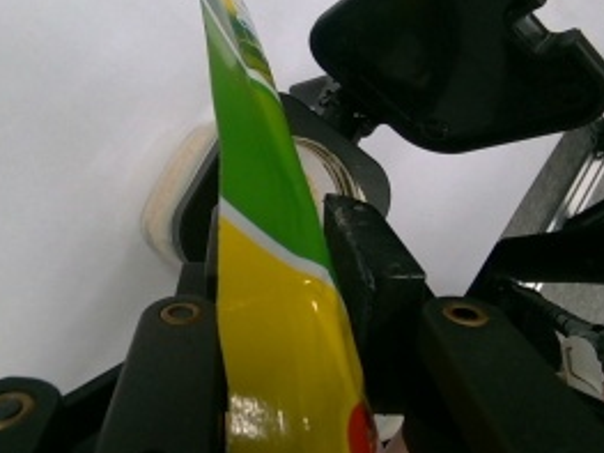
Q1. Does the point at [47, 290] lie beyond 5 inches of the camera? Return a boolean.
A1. true

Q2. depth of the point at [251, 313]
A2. 2.8 inches

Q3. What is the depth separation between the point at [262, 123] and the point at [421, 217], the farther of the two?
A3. 9.3 inches

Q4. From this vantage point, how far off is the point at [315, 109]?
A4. 7.7 inches

